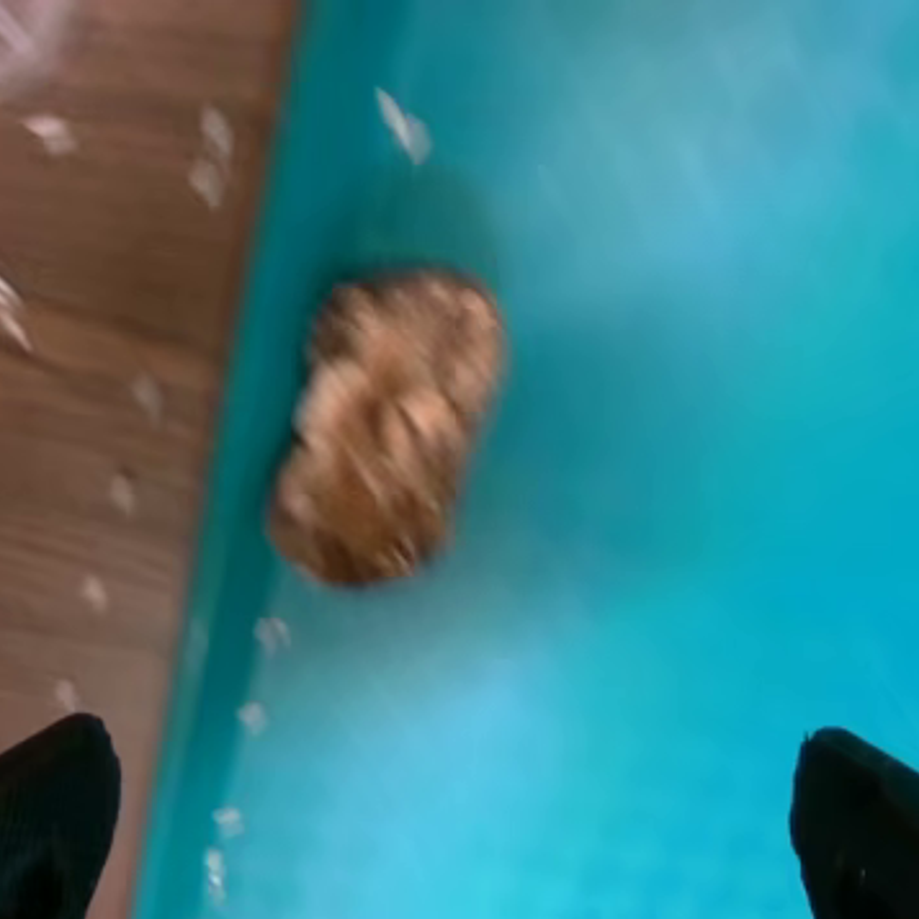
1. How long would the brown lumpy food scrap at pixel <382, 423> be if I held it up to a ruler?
6.5 cm
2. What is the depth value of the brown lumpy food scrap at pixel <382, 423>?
15.8 cm
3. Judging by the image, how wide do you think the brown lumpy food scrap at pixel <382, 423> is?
3.4 cm
